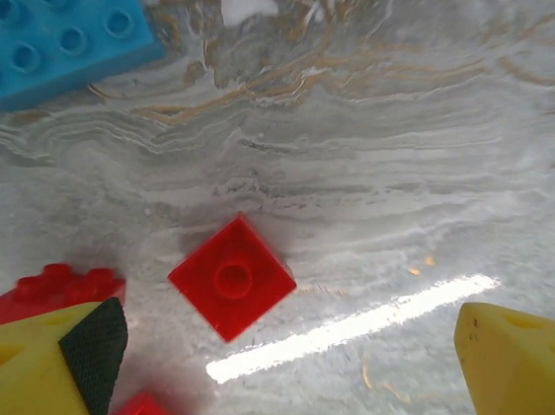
Looking at the single-stud red brick at [232, 277], how wide is it, in cm? Answer in JSON. Answer: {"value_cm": 3.2}
What distance is the single-stud red brick at [232, 277] from the camera at, in cm? Answer in JSON. Answer: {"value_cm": 13.4}
Between the single-stud red brick at [232, 277] and the eight-stud blue brick at [49, 31], how far is it, in cm? Answer in JSON. Answer: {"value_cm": 10.2}
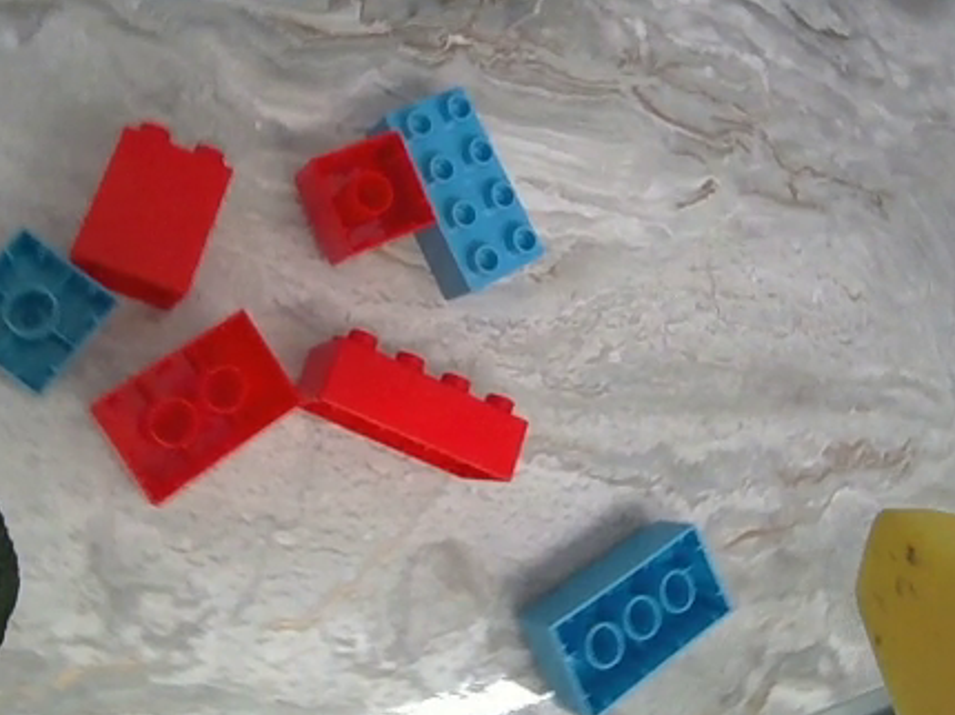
Looking at the small red brick at [358, 198], how wide is it, in cm? Answer in JSON. Answer: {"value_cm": 3.7}
What distance is the small red brick at [358, 198] from the camera at, in cm? Answer in JSON. Answer: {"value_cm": 27.5}
Between the small red brick at [358, 198] and the single blue brick at [627, 616], how far is it, in cm? Answer in JSON. Answer: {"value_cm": 16.0}
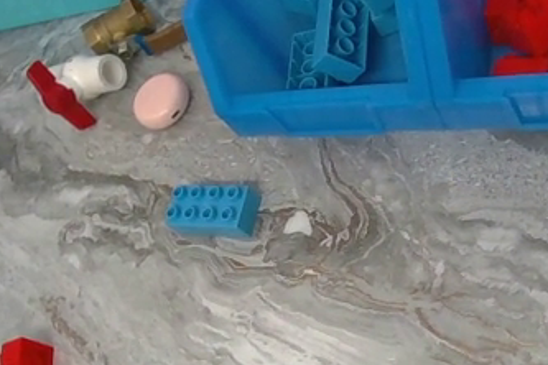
Looking at the pink disc, how wide is it, in cm? Answer in JSON. Answer: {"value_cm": 5.1}
What distance is the white cylinder from the camera at, in cm? Answer in JSON. Answer: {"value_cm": 54.5}
Between the white cylinder at [96, 76] and the pink disc at [163, 101], how far is it, in cm? Answer in JSON. Answer: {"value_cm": 7.4}
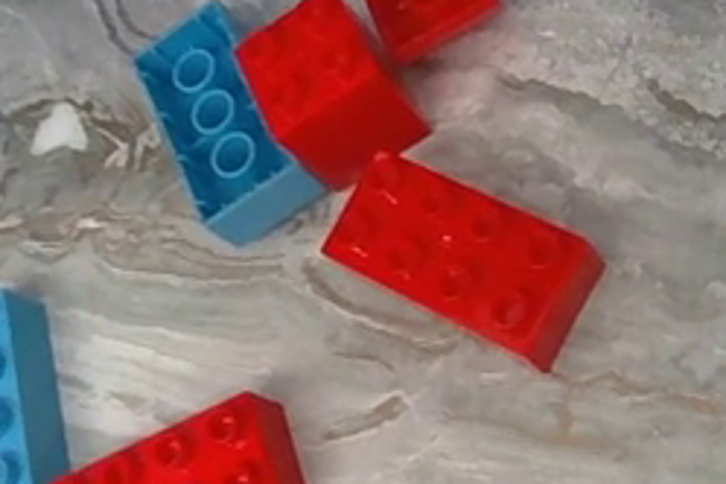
Looking at one of the red bricks, how wide is it, in cm? Answer in JSON. Answer: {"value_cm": 3.1}
What distance is the red bricks from the camera at, in cm? Answer in JSON. Answer: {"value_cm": 27.7}
